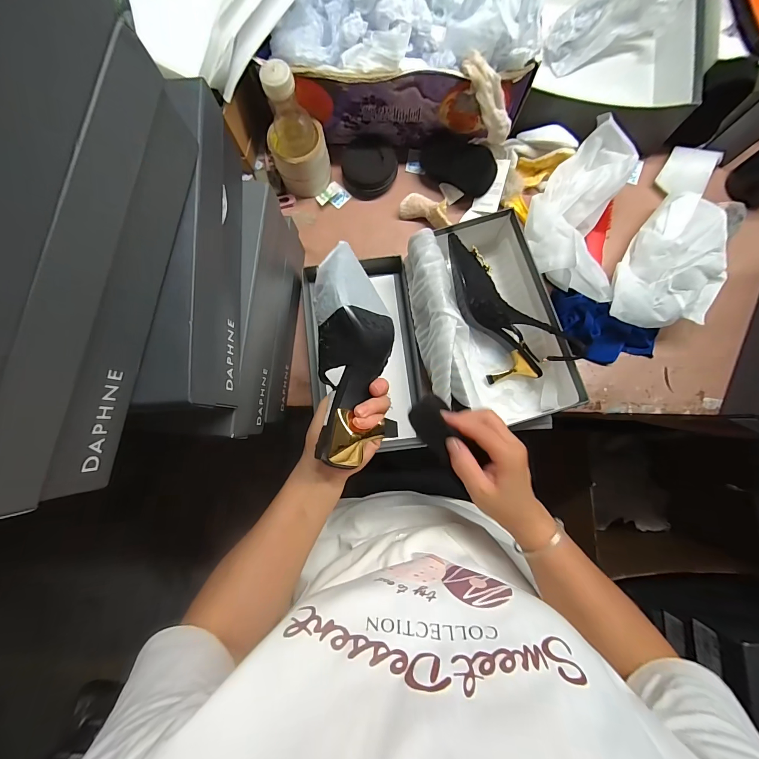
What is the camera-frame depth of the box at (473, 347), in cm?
50.4
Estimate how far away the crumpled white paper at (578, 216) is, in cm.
50.0
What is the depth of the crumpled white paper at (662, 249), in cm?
52.8
